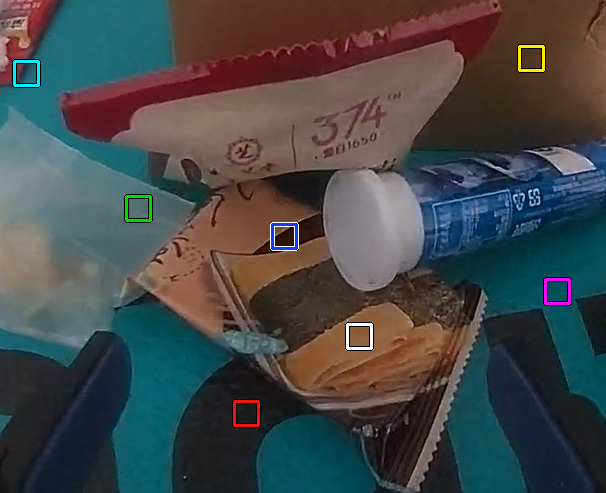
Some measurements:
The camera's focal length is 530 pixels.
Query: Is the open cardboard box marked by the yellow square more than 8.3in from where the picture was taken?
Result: No.
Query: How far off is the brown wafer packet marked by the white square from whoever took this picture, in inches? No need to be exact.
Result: 6in.
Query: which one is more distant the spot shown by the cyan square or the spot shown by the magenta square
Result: The spot shown by the cyan square.
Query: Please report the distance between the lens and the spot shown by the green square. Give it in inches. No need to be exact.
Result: 6in.
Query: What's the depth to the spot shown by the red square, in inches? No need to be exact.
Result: 6in.
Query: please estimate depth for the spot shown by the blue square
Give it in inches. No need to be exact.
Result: 6in.
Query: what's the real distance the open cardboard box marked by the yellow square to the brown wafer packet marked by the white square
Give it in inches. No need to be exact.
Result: 4in.
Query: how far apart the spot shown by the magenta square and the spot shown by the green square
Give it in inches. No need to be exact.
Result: 6in.
